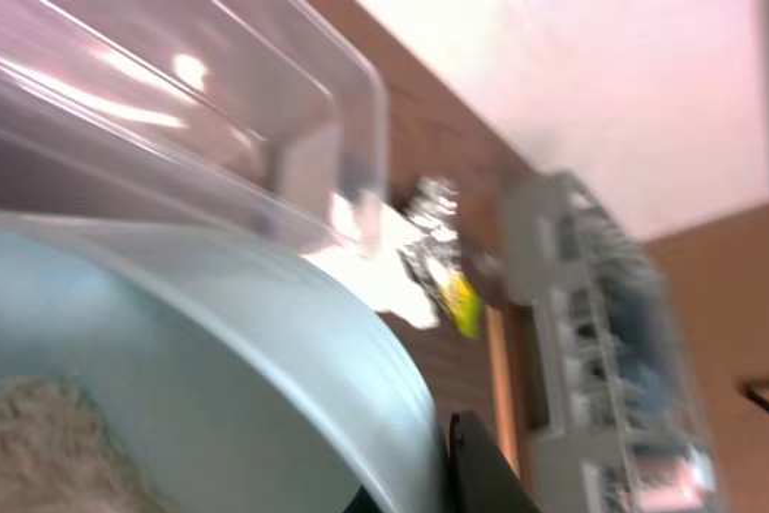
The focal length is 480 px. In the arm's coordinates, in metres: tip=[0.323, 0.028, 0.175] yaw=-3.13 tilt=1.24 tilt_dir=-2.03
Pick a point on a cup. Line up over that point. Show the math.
Cup: pixel (189, 383)
Going straight down, the gripper lands at: (329, 448)
Error right in the image ≈ -0.025 m
Error up in the image ≈ 0.014 m
Image right, in the arm's axes = (cos(yaw), sin(yaw)) = (cos(-3.13), sin(-3.13)) = (-1.000, -0.012)
Image up, in the arm's axes = (-sin(yaw), cos(yaw)) = (0.012, -1.000)
Move = error right · image right + error up · image up = -0.025 · (-1.000, -0.012) + 0.014 · (0.012, -1.000) = (0.025, -0.014) m
New position = tip + move = (0.323, 0.028) + (0.025, -0.014) = (0.348, 0.014) m
Distance to move = √(0.025² + (-0.014)²) = 0.029 m
Lined up to begin with (within 0.02 m)? 0.029 ≥ 0.02, so no
